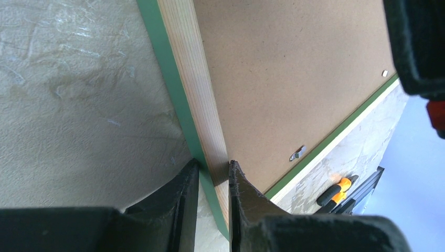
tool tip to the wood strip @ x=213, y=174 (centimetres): 0.8
